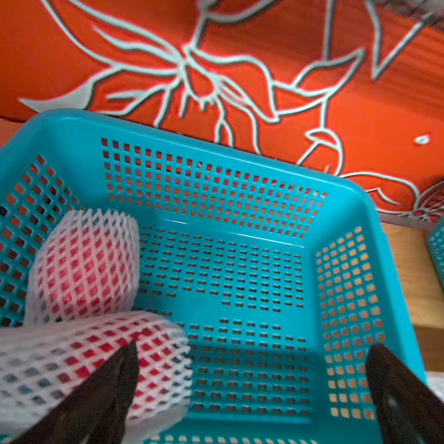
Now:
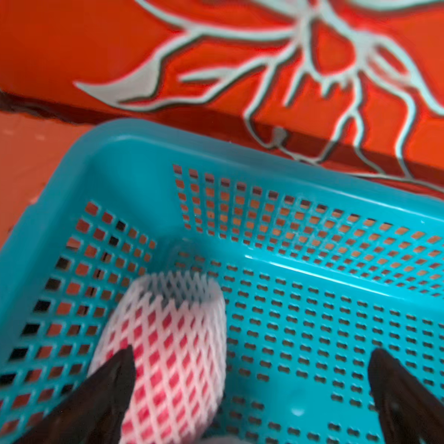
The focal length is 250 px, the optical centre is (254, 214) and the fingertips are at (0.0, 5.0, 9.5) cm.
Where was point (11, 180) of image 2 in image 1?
out of view
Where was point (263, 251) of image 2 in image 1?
[170, 213]
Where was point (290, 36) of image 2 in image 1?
[175, 73]
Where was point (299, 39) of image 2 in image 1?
[181, 75]
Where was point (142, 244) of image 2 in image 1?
[73, 204]
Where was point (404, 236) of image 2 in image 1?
[258, 183]
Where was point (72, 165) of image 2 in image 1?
[30, 129]
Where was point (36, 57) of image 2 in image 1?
out of view
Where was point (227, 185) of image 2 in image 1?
[139, 152]
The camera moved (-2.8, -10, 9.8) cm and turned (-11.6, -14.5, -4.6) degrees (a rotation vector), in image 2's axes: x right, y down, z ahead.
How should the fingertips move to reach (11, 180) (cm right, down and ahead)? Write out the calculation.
In image 1: out of view, so can't triangulate
Depth ≈ 17.5 cm
Right of the camera = (x - centre x) * depth / focal length = (11 - 254) * 17.5 / 250 = -17.0 cm
Down from the camera = (y - centre y) * depth / focal length = (180 - 214) * 17.5 / 250 = -2.4 cm
Offset = (right, down, depth) - fingertips = (-17.0, -2.4, 17.5) - (0.0, 5.0, 9.5) = (-17.0, -7.4, 8.0) cm
If I closed now, would that point be between the fingertips? no
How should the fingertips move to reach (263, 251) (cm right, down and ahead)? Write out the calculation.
In image 1: (170, 213)
Lens distortion: small
Corrected for the turn = (170, 213) rotated by (11.6, 14.5, 4.6) degrees = (238, 159)
Parallax in y = 159 - 251 = -92 px
Pixels from centre = 159 - 214 = -55 px
Depth = (focal length * move down - pixels from centre * move ahead) / parallax = (250 * (-10) - (-55) * 9.8) / (-92) = (-2500 - (-539)) / (-92) = -1961 / (-92) = 21.3 cm
Right of the camera ≈ 0.8 cm
Down from the camera ≈ 2.9 cm
Offset = (right, down, depth) - fingertips = (0.8, 2.9, 21.3) - (0.0, 5.0, 9.5) = (0.8, -2.1, 11.8) cm
If I closed now, would that point be between the fingertips? no
